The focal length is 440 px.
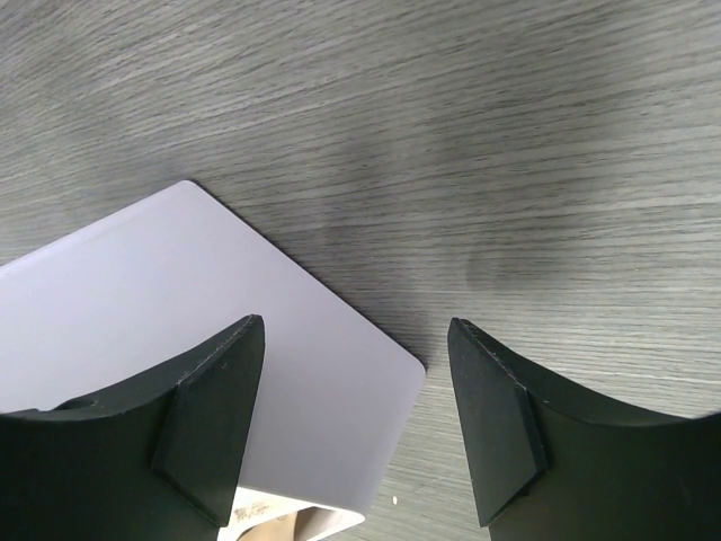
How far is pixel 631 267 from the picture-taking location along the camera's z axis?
0.441ft

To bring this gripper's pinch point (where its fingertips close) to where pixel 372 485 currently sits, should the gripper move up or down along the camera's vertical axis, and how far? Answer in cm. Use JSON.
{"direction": "down", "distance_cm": 5.6}

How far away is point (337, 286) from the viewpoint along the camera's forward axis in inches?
7.63

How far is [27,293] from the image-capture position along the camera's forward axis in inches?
5.27

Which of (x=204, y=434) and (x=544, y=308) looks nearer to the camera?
(x=204, y=434)

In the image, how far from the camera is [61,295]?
0.448ft

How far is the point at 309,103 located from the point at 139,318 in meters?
0.09

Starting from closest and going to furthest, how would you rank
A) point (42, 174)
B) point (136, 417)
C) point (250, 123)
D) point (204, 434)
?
point (136, 417) < point (204, 434) < point (250, 123) < point (42, 174)

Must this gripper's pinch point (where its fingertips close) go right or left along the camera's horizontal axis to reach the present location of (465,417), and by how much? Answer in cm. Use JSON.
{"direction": "right", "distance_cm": 3.2}

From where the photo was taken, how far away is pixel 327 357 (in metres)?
0.17

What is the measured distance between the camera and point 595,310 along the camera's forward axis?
0.483ft

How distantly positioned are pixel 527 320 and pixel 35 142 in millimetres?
263

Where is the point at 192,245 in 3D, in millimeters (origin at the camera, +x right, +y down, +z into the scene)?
(-66, -10, 171)

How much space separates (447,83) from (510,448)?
0.326 ft

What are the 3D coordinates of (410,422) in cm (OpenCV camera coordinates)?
(2.5, 7.7, 22.4)

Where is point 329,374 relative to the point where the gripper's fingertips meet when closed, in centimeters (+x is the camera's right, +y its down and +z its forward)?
(-0.9, 2.1, 1.5)

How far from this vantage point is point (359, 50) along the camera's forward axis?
5.30 inches

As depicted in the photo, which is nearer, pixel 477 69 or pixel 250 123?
pixel 477 69

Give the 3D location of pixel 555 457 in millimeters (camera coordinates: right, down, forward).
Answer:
(30, 29, 68)

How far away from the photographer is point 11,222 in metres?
0.30

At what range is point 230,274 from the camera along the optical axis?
171 mm

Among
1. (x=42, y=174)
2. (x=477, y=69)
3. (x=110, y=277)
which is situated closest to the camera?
(x=477, y=69)

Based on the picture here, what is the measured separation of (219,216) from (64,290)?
67 millimetres

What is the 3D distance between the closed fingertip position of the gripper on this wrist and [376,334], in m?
0.04

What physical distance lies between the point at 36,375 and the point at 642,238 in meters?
0.17

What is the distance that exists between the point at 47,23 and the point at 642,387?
0.904 ft
